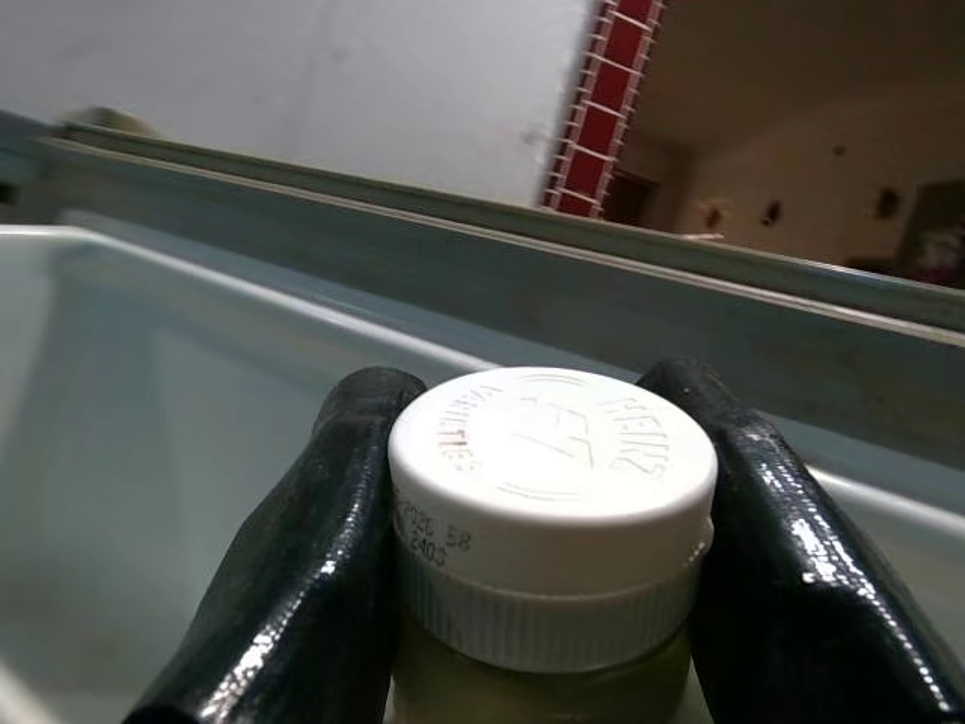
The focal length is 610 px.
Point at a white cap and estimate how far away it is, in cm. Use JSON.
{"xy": [554, 489], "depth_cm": 5.9}
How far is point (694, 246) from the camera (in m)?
0.177
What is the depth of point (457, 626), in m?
0.060
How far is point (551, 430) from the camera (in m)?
0.069
